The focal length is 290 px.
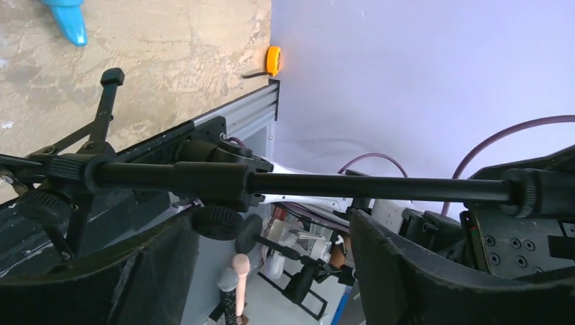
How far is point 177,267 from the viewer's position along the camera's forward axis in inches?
4.46

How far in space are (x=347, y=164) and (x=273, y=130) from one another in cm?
20.1

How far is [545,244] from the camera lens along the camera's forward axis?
0.16 m

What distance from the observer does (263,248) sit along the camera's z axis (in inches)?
34.06

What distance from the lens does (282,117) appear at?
0.71 metres

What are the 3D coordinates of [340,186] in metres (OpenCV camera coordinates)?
(0.022, 0.010, 0.131)

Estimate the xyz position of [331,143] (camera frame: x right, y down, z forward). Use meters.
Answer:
(0.094, -0.050, 0.689)

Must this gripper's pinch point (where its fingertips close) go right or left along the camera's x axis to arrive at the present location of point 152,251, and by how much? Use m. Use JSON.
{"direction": "left", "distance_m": 0.037}

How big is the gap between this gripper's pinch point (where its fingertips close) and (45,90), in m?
0.28

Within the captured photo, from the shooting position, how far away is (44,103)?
0.28 meters

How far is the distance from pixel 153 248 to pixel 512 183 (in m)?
0.14

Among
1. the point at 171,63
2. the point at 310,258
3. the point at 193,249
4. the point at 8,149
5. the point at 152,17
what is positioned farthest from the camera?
the point at 310,258

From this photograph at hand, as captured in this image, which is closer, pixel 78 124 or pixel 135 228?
pixel 78 124

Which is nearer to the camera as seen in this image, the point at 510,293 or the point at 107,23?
the point at 510,293

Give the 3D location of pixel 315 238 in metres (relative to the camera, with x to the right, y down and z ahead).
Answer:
(0.062, 0.194, 0.769)

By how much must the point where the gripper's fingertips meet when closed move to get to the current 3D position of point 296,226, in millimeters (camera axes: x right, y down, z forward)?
(21, 151, 684)

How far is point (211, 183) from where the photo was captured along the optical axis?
130 millimetres

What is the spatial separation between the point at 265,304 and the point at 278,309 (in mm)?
113

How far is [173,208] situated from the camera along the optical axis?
1.590 feet

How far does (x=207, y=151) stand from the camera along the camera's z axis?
1.413 feet

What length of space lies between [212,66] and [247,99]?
0.12 meters

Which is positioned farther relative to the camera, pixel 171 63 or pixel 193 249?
pixel 171 63

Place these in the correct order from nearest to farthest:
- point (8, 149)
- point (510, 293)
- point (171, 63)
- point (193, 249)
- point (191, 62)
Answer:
point (510, 293) < point (193, 249) < point (8, 149) < point (171, 63) < point (191, 62)

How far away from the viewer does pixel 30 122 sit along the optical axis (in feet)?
0.90

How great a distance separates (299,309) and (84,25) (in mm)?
2487

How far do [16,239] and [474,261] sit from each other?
401 millimetres

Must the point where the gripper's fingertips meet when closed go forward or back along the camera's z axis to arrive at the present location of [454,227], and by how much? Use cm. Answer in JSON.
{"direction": "forward", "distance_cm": 13.2}
